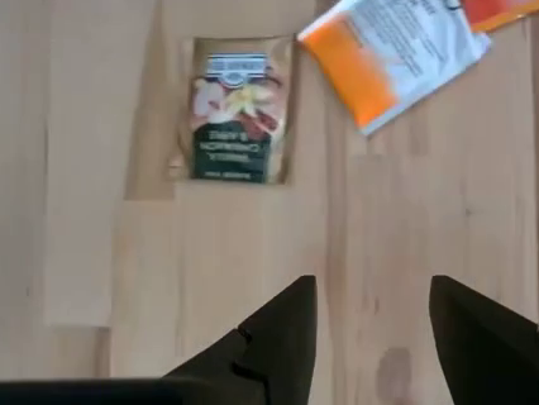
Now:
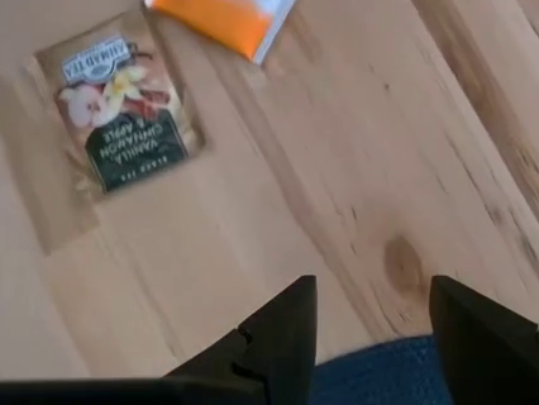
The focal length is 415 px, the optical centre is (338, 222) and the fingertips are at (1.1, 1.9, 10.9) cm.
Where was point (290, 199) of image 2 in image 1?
[330, 266]
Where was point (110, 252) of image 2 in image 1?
[171, 229]
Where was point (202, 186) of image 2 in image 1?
[266, 214]
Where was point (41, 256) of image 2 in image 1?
[122, 200]
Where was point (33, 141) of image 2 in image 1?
[159, 106]
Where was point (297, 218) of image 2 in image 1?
[328, 286]
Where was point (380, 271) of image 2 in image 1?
[372, 369]
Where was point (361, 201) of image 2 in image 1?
[388, 297]
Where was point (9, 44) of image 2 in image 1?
[181, 20]
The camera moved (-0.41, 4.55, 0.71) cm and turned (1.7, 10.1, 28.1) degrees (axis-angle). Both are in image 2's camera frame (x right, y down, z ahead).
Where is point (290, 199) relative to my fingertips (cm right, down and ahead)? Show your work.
Match in image 1: (330, 266)
Lens distortion: small
With the camera's turn undone = (330, 266) rotated by (-1.7, -10.1, -28.1) degrees = (284, 295)
Shift in y = 295 - 199 = 96 px
Pixels from centre = 295 - 222 = 73 px
Depth = (focal length * move down - pixels from centre * move ahead) / shift = (415 * 4.55 - 73 * 0.71) / 96 = (1888.25 - 51.83) / 96 = 1836.42 / 96 = 19.1 cm
Right of the camera = (x - centre x) * depth / focal length = (290 - 338) * 19.1 / 415 = -2.2 cm
Down from the camera = (y - centre y) * depth / focal length = (199 - 222) * 19.1 / 415 = -1.1 cm
Offset = (right, down, depth) - fingertips = (-2.2, -1.1, 19.1) - (1.1, 1.9, 10.9) = (-3.3, -3.0, 8.2) cm
Is that point where the fingertips would close? no
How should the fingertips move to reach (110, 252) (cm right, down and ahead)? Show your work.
Match in image 1: (171, 229)
Lens distortion: small
With the camera's turn undone = (171, 229) rotated by (-1.7, -10.1, -28.1) degrees = (110, 346)
Shift in y = 346 - 252 = 94 px
Pixels from centre = 346 - 222 = 124 px
Depth = (focal length * move down - pixels from centre * move ahead) / shift = (415 * 4.55 - 124 * 0.71) / 94 = (1888.25 - 88.04) / 94 = 1800.21 / 94 = 19.2 cm
Right of the camera = (x - centre x) * depth / focal length = (110 - 338) * 19.2 / 415 = -10.5 cm
Down from the camera = (y - centre y) * depth / focal length = (252 - 222) * 19.2 / 415 = 1.4 cm
Offset = (right, down, depth) - fingertips = (-10.5, 1.4, 19.2) - (1.1, 1.9, 10.9) = (-11.6, -0.5, 8.3) cm
Is that point where the fingertips would close? no
